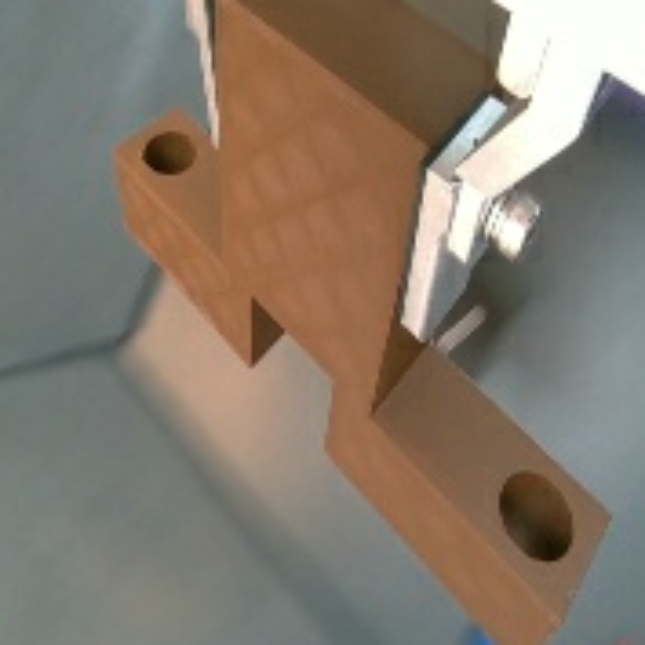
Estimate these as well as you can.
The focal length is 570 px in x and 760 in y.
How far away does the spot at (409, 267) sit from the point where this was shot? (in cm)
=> 12.5 centimetres
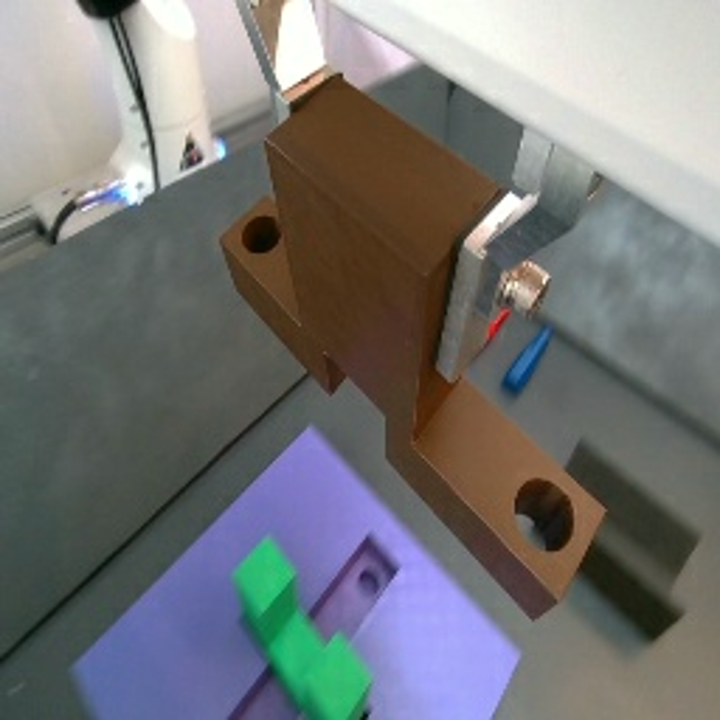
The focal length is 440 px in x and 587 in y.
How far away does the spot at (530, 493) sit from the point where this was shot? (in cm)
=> 17.6 centimetres
